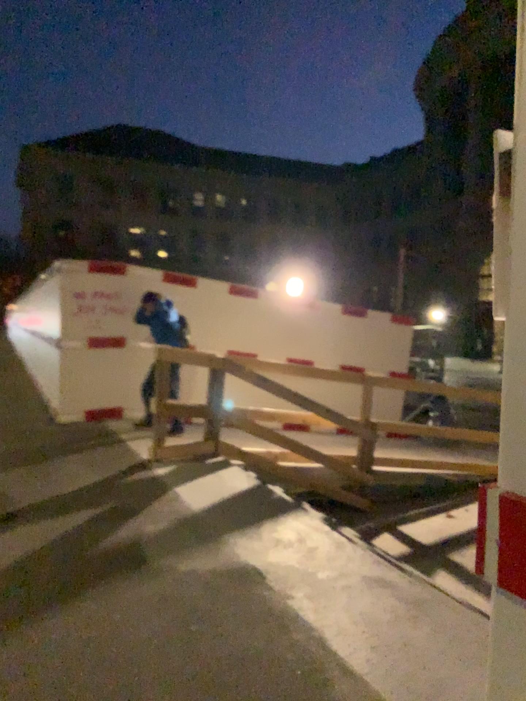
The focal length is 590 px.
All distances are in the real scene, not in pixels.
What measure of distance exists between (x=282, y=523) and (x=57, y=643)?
1.66 m

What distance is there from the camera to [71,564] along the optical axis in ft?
10.6

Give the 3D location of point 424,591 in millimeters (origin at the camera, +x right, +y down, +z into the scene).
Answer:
(799, 1221, 2893)

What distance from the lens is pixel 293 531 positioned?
365 centimetres

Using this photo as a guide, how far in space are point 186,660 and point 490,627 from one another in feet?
5.78

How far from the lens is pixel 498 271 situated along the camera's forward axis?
0.93m

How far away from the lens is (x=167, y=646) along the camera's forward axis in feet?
7.98

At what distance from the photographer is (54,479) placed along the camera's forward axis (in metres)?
4.67

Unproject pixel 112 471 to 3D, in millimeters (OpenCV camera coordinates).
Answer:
(-1250, 1072, 4926)

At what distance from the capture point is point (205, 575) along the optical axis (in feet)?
10.1

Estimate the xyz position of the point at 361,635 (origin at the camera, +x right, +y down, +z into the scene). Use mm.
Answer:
(425, 1246, 2510)

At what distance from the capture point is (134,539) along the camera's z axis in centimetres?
355

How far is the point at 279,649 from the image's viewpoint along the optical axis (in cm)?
240

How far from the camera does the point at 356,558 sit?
3277mm
